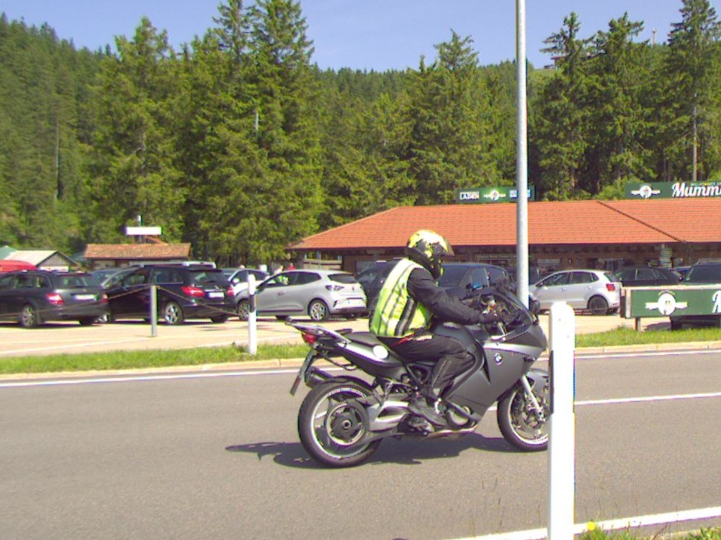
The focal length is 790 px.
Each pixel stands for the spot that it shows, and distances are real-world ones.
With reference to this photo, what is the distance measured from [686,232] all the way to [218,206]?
31266 millimetres

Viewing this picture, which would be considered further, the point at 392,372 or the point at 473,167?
the point at 473,167

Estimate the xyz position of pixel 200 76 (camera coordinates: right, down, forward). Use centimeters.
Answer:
(-1069, -1271, 5639)

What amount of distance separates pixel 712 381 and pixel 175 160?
53940 millimetres

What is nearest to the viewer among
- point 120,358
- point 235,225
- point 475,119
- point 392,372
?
point 392,372

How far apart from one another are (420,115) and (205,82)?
23.7m

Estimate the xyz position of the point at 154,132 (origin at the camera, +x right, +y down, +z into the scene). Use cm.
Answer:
(-1516, -998, 6264)

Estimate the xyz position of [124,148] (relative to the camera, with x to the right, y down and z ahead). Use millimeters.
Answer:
(-16481, -8325, 59722)

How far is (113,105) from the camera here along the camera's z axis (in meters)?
59.5

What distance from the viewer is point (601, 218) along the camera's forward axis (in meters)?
46.3

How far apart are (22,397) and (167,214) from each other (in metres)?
51.1

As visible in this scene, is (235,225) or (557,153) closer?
(235,225)

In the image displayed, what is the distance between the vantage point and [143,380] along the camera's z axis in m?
9.50

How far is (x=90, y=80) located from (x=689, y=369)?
56671 millimetres

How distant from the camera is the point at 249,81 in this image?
2283 inches

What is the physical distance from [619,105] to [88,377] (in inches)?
2847

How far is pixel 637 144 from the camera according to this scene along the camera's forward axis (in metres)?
74.9

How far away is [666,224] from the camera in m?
44.3

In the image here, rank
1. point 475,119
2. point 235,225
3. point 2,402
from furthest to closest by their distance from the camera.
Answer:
point 475,119 → point 235,225 → point 2,402

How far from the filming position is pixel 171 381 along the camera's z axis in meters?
9.33

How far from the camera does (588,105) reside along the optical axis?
2873 inches

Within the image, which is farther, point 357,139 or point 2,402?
point 357,139

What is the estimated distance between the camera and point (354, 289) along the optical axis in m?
5.44
